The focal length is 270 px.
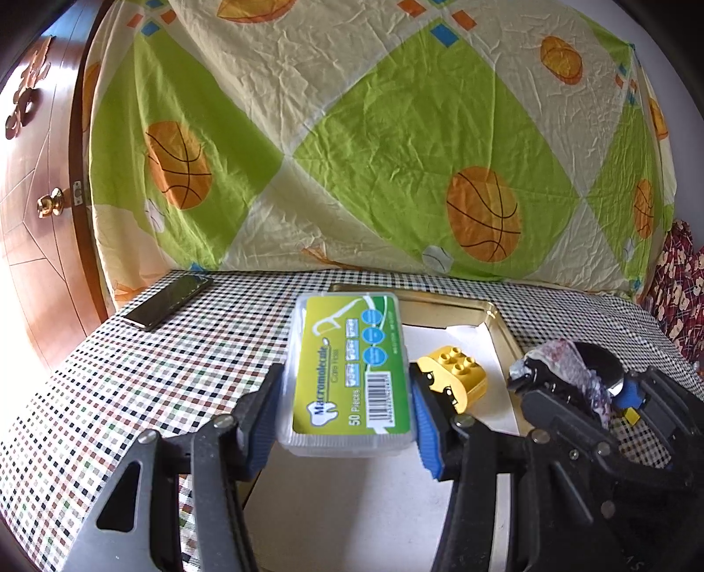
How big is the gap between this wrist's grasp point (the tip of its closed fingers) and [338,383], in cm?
3.1

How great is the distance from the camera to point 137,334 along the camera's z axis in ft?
0.904

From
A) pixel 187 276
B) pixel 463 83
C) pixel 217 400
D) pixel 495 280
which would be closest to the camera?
pixel 217 400

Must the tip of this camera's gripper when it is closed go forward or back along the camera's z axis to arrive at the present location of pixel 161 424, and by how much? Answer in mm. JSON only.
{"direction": "forward", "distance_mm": 42}

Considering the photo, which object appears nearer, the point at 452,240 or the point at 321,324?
the point at 321,324

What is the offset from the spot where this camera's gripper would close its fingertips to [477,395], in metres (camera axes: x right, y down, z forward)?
(0.107, 0.041, 0.057)

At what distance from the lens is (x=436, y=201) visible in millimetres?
375

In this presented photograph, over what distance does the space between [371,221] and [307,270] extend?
0.138 m

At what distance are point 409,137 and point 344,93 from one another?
0.115 m

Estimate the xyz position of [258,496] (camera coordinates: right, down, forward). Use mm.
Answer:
(-54, 123, 129)

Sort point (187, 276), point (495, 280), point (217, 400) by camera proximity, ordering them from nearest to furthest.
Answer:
1. point (217, 400)
2. point (187, 276)
3. point (495, 280)

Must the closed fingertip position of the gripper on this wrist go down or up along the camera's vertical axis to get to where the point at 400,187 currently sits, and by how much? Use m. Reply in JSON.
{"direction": "up", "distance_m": 0.203}

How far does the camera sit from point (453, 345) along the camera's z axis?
0.287 m

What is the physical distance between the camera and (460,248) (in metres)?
0.412

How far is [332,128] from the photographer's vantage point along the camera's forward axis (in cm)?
32.6

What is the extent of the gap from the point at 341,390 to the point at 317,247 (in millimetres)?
365

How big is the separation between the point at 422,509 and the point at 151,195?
0.558m

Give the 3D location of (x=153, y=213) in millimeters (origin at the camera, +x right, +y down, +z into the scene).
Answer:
(-347, -158, 380)

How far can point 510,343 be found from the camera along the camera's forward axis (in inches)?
8.71

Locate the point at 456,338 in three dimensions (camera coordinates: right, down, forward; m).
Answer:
(0.133, 0.044, 0.298)

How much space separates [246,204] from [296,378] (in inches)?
14.65

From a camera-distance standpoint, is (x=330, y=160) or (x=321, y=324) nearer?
(x=321, y=324)

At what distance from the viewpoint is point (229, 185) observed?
14.65 inches

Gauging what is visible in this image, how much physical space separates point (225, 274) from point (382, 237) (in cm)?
28.1

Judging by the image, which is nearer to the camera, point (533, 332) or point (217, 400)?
point (217, 400)

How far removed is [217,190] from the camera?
376 millimetres

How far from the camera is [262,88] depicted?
291 millimetres
